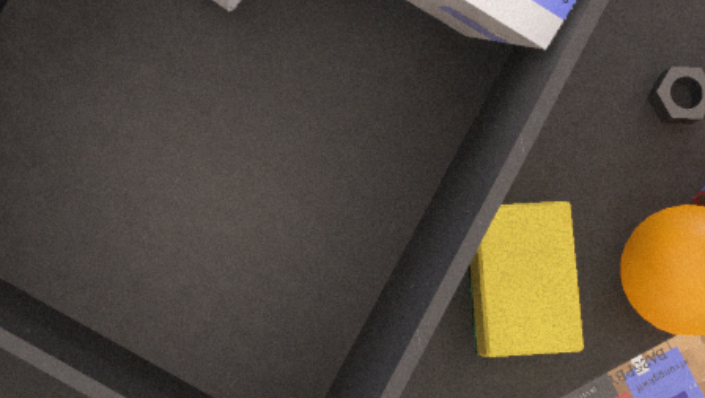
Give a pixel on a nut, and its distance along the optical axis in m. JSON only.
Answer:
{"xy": [694, 87], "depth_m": 0.659}

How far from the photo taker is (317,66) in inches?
25.40

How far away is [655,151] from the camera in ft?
2.170

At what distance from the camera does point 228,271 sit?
0.624 metres

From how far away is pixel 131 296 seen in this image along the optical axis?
24.30 inches

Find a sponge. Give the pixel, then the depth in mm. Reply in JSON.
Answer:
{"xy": [526, 283], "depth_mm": 610}

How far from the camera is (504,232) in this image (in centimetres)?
61.2

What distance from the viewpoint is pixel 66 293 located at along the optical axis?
2.014 ft

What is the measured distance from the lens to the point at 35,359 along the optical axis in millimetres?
398
